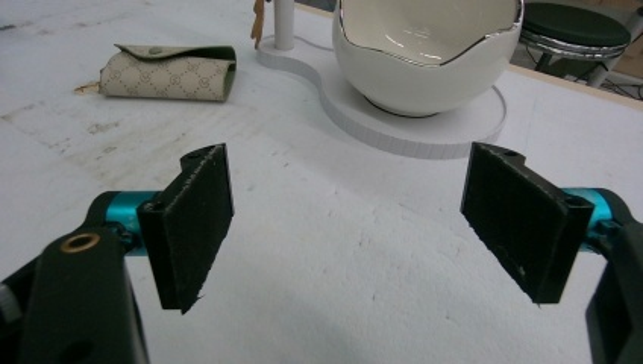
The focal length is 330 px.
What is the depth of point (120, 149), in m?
0.237
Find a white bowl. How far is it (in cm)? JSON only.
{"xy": [425, 49], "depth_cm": 29.9}
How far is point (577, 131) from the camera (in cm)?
29.6
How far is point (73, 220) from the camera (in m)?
0.190
